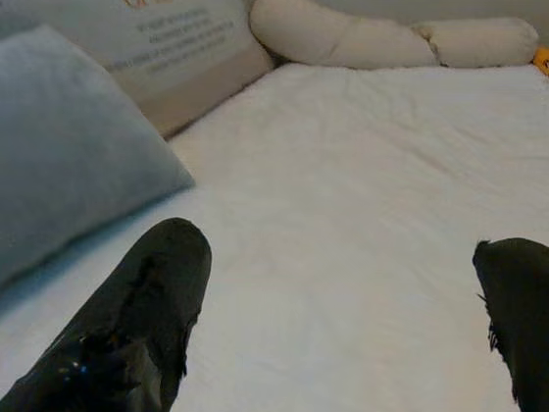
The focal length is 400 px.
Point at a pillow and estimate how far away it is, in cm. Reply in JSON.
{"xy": [315, 34], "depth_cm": 105.6}
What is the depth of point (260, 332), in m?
0.34
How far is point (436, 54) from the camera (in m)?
1.03
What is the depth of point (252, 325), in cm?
34.6
